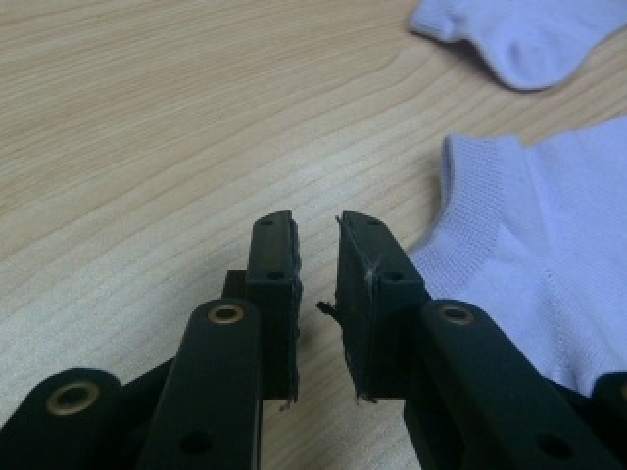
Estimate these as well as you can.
> Depth to the surface at 38,306, please. Roughly is fine. Don't use digits.
eleven centimetres
> Tell me how far into the scene the surface at 516,185 sits, measured from the camera. Roughly is fine. Don't use digits.
fourteen centimetres
> How far is the surface at 304,171 from where the picture was taken? Roughly is fine. Don't use digits.
fifteen centimetres
